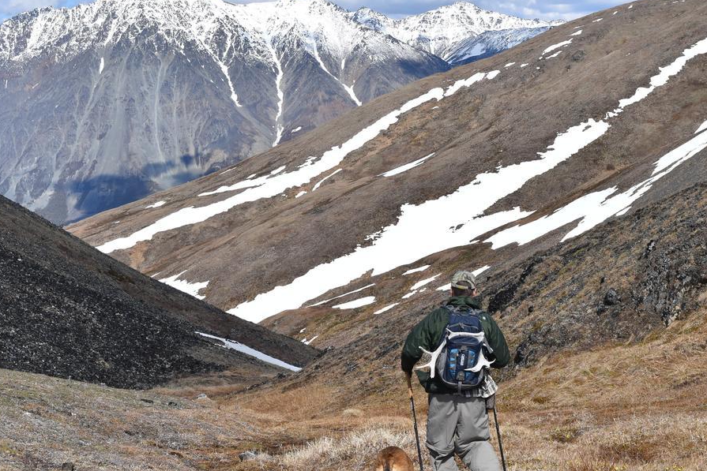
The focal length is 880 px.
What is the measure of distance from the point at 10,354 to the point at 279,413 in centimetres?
1629

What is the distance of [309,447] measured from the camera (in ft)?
75.1

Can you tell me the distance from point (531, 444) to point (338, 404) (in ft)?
68.8

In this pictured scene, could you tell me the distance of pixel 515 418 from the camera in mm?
27327

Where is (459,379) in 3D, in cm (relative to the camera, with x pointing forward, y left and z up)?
(1425, -170, -232)

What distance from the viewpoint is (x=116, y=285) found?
71502mm

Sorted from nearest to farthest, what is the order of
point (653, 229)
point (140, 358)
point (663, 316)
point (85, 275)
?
1. point (663, 316)
2. point (653, 229)
3. point (140, 358)
4. point (85, 275)

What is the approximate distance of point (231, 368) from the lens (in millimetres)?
61016

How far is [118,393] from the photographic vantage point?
36.4 meters

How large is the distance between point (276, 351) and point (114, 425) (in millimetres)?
47705

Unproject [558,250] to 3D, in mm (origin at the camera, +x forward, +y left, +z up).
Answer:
(49719, -11576, -838)

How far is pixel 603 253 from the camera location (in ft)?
140

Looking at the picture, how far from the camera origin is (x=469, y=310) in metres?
14.6

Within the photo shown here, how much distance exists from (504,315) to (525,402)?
1090 centimetres

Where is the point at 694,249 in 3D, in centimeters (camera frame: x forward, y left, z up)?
(3544, -1369, -56)

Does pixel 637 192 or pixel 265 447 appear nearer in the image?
pixel 265 447

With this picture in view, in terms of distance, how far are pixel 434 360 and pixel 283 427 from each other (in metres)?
19.1

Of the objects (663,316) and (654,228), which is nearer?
(663,316)

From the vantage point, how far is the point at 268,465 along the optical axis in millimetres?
22444

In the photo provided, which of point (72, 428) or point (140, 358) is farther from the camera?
point (140, 358)

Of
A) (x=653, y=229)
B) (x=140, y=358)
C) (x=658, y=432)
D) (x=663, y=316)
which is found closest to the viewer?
(x=658, y=432)

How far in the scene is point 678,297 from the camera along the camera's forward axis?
33.9 metres

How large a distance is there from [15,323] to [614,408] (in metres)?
36.6
